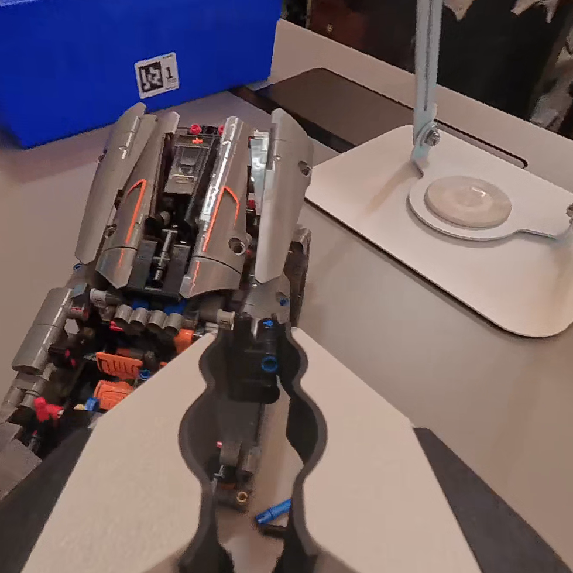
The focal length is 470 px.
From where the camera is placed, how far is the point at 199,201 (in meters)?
0.243

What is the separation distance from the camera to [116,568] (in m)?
0.059

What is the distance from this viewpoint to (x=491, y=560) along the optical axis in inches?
2.54

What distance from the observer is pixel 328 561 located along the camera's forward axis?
0.063 m

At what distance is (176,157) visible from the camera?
10.11 inches

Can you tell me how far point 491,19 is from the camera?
6.575 feet

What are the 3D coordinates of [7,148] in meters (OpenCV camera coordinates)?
(-0.248, -0.115, 0.427)

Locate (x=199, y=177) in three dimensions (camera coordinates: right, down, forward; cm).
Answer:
(-4.5, -5.0, 24.7)

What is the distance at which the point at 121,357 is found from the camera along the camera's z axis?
215 mm

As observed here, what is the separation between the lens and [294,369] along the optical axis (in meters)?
0.124

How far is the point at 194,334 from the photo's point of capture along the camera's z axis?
0.204m

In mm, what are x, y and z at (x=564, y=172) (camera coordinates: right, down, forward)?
(229, -86, 444)
